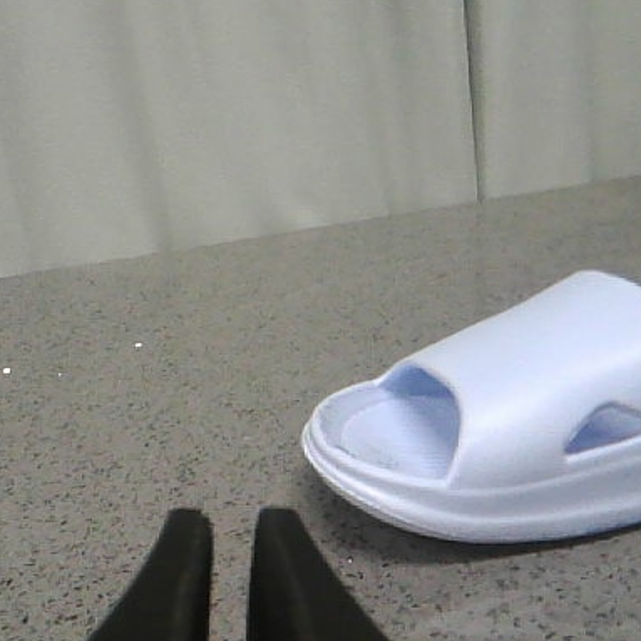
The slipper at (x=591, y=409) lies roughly 16.7 centimeters from the fingertips.
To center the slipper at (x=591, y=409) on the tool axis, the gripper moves 10.7 centimeters right and 3.5 centimeters down.
